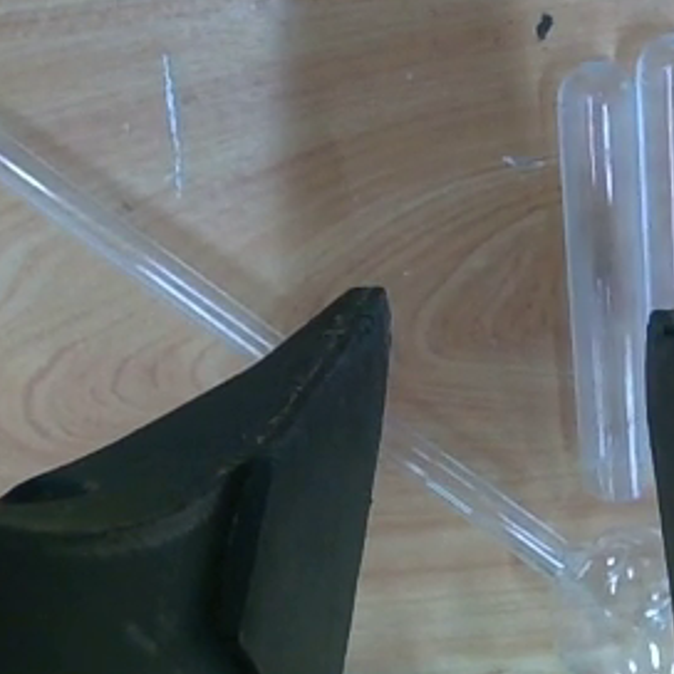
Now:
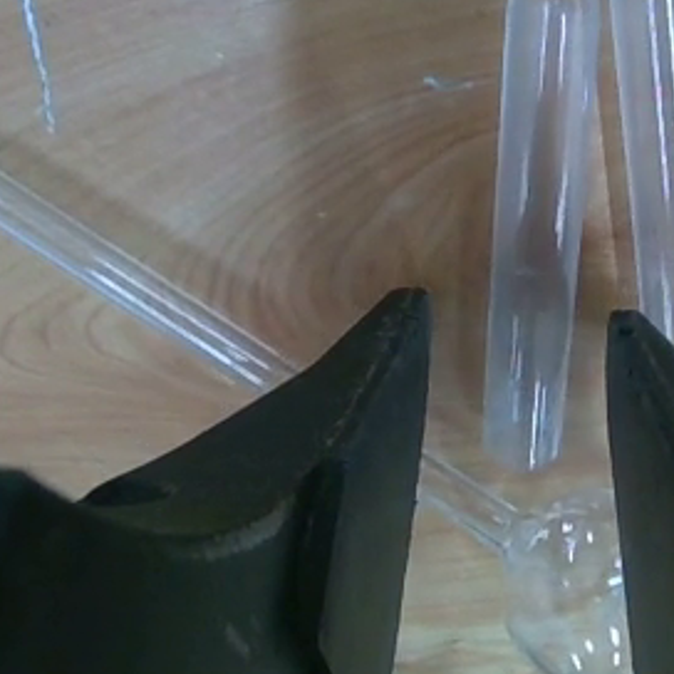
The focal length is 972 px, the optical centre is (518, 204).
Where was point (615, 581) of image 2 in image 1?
[649, 615]
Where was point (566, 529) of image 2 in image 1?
[609, 562]
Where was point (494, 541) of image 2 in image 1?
[541, 575]
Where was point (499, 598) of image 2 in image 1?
[542, 630]
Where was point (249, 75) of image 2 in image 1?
[353, 151]
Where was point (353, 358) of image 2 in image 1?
on the gripper
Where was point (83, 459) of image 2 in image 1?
hidden
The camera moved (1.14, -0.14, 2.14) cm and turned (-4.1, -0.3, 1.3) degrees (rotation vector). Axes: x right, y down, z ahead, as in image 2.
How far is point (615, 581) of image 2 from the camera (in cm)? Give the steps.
Same point in image 1: (649, 615)
Lens distortion: small
With the camera's turn undone = (649, 615) rotated by (4.1, 0.3, -1.3) degrees = (659, 533)
Parallax in y = 533 − 581 = -48 px
Pixels from centre = 533 − 204 = 329 px
Depth = (focal length × move down − pixels from centre × move ahead) ÷ parallax = (972 × (-0.14) − 329 × 2.14) ÷ (-48) = (-136.08 − 704.06) ÷ (-48) = -840.14 ÷ (-48) = 17.5 cm
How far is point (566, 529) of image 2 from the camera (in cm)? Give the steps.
Same point in image 1: (609, 562)
Lens distortion: small
With the camera's turn undone = (609, 562) rotated by (4.1, 0.3, -1.3) degrees = (619, 483)
Parallax in x = 619 − 566 = 53 px
Pixels from centre = 619 − 518 = 101 px
Depth = (focal length × move right − pixels from centre × move ahead) ÷ parallax = (972 × 1.14 − 101 × 2.14) ÷ 53 = (1108.08 − 216.14) ÷ 53 = 891.94 ÷ 53 = 16.8 cm
